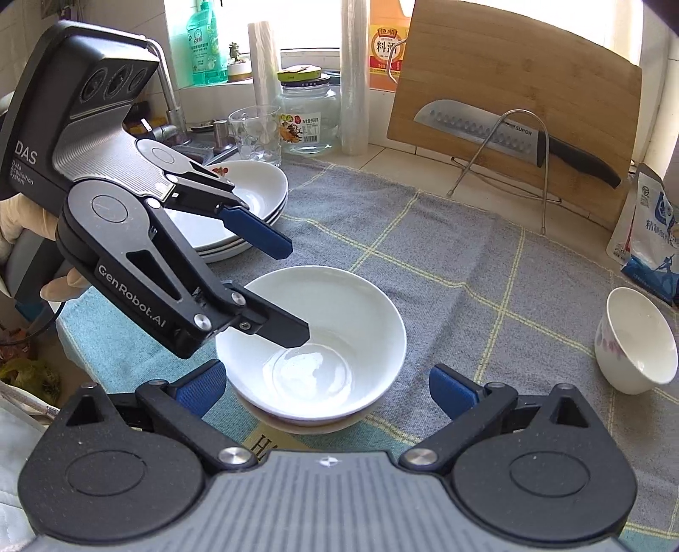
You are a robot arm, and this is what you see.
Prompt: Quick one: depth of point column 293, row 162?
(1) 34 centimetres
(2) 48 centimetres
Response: 2

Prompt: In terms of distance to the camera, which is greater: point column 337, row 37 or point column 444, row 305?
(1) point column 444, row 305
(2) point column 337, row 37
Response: 2

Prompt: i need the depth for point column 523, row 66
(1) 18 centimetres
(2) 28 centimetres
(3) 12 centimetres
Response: 2

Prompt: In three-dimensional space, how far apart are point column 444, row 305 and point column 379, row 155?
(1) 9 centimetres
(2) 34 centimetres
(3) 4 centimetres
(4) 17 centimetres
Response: 2

